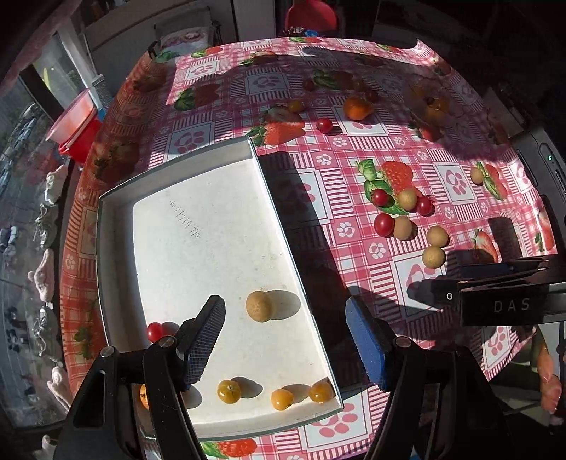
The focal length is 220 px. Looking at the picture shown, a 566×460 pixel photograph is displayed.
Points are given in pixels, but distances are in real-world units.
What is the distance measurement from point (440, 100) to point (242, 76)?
0.38m

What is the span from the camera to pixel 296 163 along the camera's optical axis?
250 millimetres

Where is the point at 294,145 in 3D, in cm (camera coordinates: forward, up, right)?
(25.9, 12.2, 1.2)

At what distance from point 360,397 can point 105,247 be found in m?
0.33

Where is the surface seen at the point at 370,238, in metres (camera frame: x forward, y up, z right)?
(0.221, 0.003, 0.090)

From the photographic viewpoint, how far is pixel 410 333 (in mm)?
189

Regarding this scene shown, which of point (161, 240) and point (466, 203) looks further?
point (466, 203)

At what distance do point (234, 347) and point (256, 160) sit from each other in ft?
0.63

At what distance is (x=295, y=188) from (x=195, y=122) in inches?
7.74

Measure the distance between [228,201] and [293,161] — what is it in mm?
92

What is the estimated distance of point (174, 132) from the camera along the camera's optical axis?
274mm

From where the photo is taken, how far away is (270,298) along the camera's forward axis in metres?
0.18

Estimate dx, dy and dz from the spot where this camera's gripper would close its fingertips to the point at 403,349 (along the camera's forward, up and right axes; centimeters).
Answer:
(-6.3, -0.7, 4.5)

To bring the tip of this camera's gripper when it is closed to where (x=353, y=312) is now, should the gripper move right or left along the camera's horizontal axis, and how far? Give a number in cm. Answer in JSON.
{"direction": "right", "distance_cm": 3.4}

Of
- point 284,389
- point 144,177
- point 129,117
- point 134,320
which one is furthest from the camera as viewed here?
point 129,117

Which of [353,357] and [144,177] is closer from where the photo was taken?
[353,357]

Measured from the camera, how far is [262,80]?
0.31m

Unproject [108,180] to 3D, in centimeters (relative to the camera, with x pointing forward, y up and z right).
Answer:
(23.4, 8.9, -25.9)

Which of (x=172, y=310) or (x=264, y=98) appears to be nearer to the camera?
(x=172, y=310)

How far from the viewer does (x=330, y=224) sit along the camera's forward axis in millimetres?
226

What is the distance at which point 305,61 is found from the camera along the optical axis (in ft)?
1.10

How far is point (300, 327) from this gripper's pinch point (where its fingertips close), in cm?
7.9

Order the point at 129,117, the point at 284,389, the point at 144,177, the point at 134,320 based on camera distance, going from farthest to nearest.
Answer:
the point at 129,117
the point at 144,177
the point at 134,320
the point at 284,389

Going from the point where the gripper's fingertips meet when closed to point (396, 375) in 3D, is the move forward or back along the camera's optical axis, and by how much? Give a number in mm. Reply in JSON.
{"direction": "back", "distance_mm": 69}

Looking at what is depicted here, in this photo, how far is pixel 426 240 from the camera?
22.0cm

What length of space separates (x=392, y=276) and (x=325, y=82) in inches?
13.24

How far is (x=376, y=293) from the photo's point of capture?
0.20 metres
